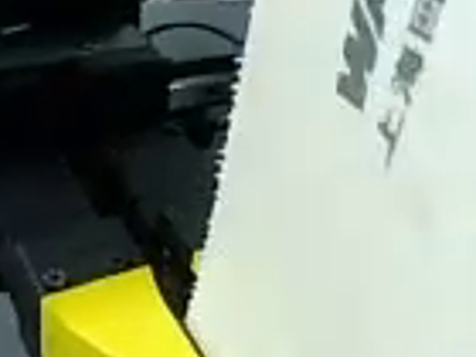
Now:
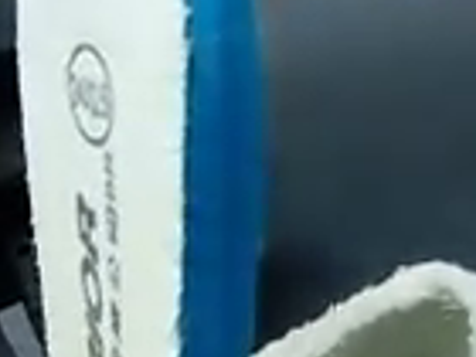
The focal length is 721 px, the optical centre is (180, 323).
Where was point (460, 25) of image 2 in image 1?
hidden
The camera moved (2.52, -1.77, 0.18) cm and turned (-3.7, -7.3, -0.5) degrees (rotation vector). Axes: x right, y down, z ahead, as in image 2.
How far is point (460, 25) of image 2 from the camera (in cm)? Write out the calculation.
Same point in image 1: hidden, so can't triangulate
Depth: about 25.7 cm
